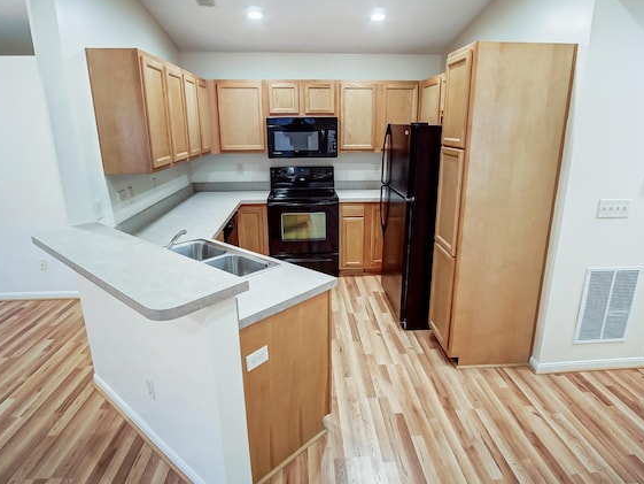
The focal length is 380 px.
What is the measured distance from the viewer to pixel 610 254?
2372mm

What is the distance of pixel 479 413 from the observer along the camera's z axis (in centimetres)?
221

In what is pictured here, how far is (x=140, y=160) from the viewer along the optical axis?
2410 millimetres

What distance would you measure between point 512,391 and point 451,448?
0.71 m

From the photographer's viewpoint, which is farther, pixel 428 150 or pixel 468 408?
pixel 428 150

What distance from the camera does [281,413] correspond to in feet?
5.90

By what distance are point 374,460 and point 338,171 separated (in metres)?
3.38

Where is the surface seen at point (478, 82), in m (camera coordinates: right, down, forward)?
(0.90, -0.91, 2.13)

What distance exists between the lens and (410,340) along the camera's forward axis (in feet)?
9.88

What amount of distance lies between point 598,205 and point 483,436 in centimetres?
154

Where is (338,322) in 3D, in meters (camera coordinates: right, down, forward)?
(0.14, 0.70, 3.30)

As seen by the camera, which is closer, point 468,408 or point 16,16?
point 468,408

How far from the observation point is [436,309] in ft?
9.46

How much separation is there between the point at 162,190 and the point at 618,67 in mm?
3524

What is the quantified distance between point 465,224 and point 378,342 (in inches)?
46.8

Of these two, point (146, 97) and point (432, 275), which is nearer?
point (146, 97)

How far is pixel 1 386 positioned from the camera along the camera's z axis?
2.50 m

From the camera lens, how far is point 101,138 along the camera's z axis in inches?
92.8

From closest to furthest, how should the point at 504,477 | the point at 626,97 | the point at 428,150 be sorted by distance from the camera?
the point at 504,477 → the point at 626,97 → the point at 428,150

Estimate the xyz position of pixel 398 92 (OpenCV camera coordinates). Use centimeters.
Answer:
(85, -164, 413)

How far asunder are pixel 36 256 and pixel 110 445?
236 centimetres

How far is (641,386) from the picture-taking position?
2.41m

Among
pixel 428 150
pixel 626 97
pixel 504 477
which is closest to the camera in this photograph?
pixel 504 477
